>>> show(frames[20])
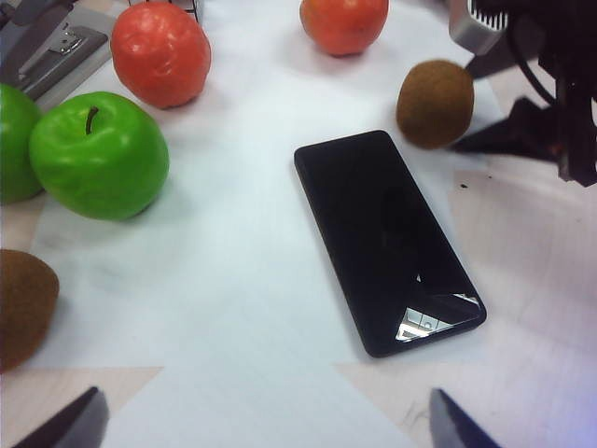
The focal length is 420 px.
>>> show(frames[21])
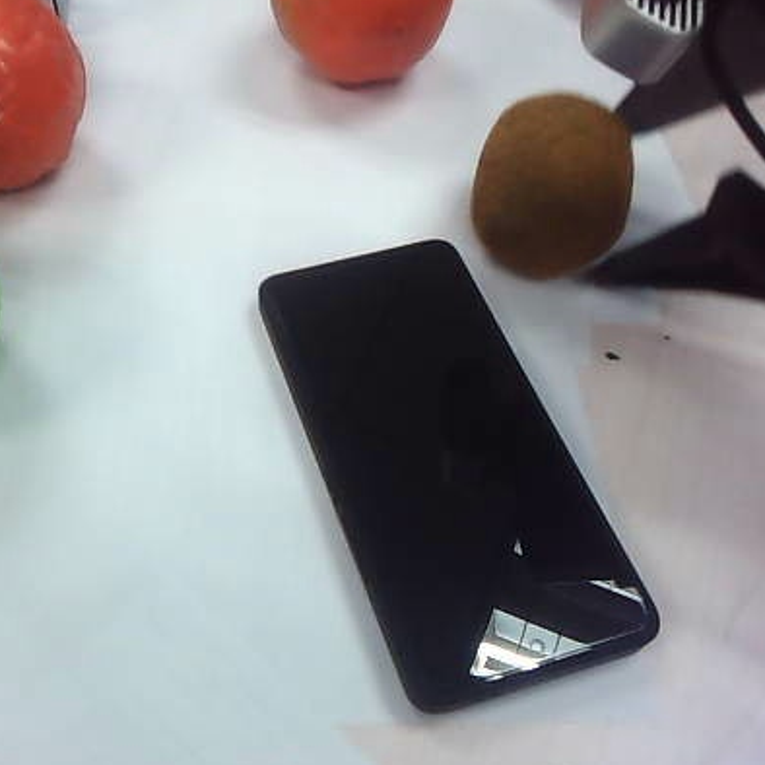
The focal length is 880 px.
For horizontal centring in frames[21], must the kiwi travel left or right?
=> Left.
